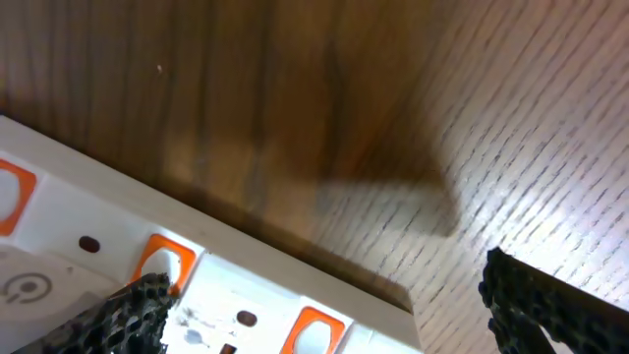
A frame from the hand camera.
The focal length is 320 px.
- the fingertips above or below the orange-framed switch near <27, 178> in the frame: below
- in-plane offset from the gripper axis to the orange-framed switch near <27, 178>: 0.089 metres left / 0.029 metres up
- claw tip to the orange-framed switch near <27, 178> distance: 0.095 metres
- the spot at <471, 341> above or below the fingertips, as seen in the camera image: below
